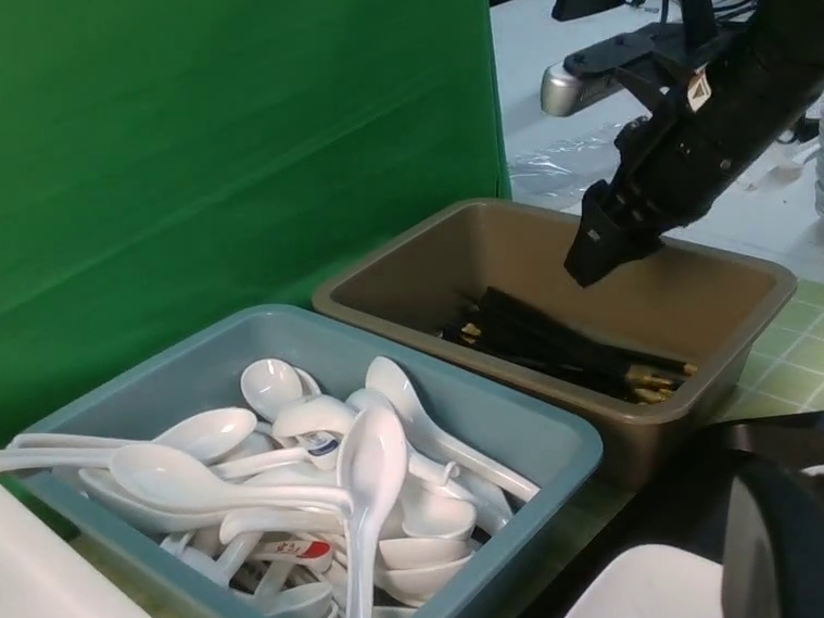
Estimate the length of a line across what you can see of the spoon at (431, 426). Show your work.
Actual size: about 11.9 cm
Edge pixels: (367, 370), (503, 489)
Size in the image = sqrt((503 - 367)^2 + (489 - 370)^2) = 181 px
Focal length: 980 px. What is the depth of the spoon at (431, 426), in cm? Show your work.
Depth = focal length * actual size / size in the image = 980 * 11.9 / 181 = 64.4 cm
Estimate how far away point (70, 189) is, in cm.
62.2
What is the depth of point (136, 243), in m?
0.667
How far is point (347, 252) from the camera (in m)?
0.820
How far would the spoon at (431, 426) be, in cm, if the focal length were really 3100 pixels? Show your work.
Depth = focal length * actual size / size in the image = 3100 * 11.9 / 181 = 203.8 cm
